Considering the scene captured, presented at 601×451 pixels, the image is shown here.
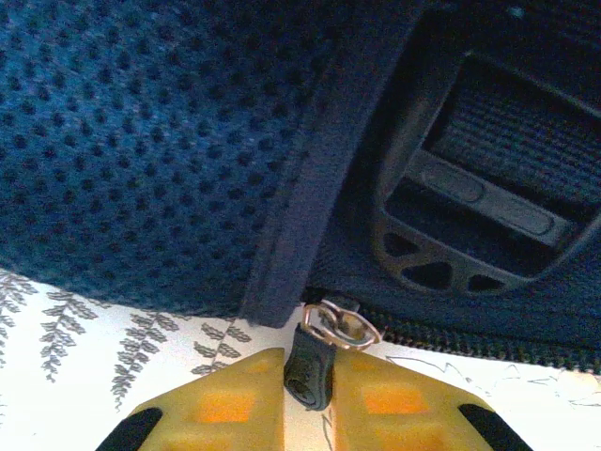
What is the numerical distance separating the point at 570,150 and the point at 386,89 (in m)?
0.025

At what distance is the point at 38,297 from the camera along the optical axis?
0.304 ft

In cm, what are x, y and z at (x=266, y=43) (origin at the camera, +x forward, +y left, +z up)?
(4.6, 0.5, 2.3)

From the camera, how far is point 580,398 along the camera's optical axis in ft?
0.347

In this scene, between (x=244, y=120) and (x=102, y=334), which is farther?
(x=102, y=334)

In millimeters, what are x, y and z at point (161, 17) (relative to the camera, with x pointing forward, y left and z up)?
(46, 18, 26)

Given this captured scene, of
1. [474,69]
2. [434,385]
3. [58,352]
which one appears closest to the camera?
[474,69]

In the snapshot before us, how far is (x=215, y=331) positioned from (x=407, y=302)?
0.056 meters

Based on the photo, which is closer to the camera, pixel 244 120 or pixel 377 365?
pixel 244 120

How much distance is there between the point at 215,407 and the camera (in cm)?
7.3

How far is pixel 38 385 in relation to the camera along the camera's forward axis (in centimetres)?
9.2

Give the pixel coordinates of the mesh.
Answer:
(142, 142)

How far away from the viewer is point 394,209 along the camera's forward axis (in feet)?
0.165

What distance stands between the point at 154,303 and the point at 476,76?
5.9 centimetres

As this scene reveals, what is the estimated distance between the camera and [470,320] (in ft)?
0.204

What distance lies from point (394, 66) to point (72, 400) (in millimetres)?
106

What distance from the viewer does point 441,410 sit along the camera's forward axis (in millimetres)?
61

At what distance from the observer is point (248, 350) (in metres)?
0.097
